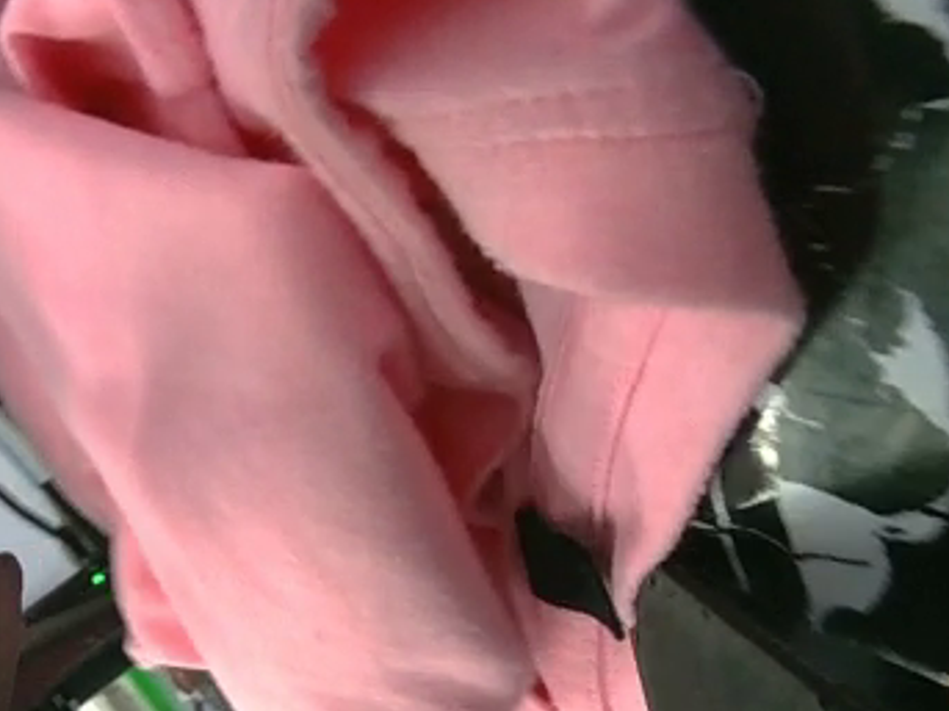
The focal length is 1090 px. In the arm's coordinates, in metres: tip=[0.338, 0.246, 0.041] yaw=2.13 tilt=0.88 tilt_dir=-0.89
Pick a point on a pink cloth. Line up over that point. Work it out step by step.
Pink cloth: pixel (341, 217)
Spot straight below the gripper: (332, 564)
Gap right in the picture ≈ -0.017 m
Gap up in the picture ≈ 0.043 m
Picture right, in the arm's axes = (cos(yaw), sin(yaw)) = (cos(2.13), sin(2.13)) = (-0.531, 0.848)
Picture up, in the arm's axes = (-sin(yaw), cos(yaw)) = (-0.848, -0.531)
Move = gap right · picture right + gap up · picture up = -0.017 · (-0.531, 0.848) + 0.043 · (-0.848, -0.531) = (-0.027, -0.037) m
Target = tip + move = (0.338, 0.246) + (-0.027, -0.037) = (0.311, 0.209) m
Length of the move = √((-0.027)² + (-0.037)²) = 0.046 m
Already lined up (within 0.02 m)? 0.046 ≥ 0.02, so no
